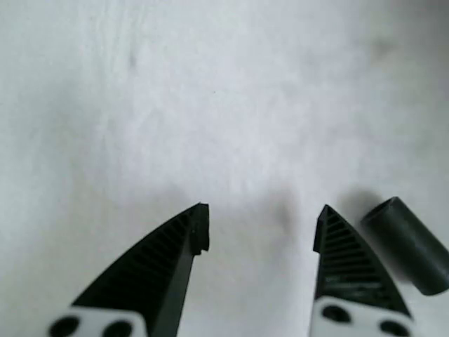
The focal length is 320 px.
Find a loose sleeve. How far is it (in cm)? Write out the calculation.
Location: (410, 241)
Opposite edges: (396, 261), (430, 232)
Apparent size = √((430 - 396)² + (261 - 232)²) = 45 px
Real size ≈ 1.8 cm
Distance = focal length · real size / apparent size = 320 · 1.8 / 45 = 12.8 cm
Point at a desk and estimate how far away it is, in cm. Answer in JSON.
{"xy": [210, 106], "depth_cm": 15.6}
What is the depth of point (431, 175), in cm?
13.6
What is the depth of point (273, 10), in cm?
16.3
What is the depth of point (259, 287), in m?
0.136
